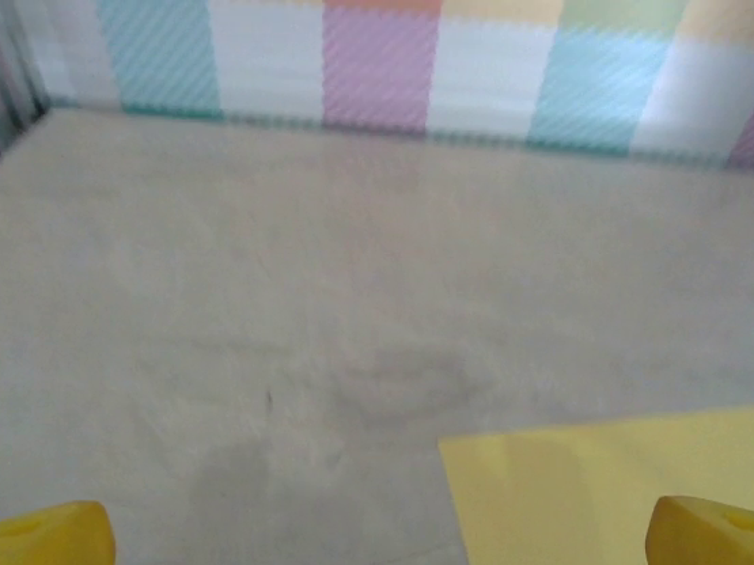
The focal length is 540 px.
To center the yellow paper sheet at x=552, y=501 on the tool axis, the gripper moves 7.3 cm to the right and 8.8 cm down.
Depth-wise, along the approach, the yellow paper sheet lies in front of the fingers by 9.7 cm.
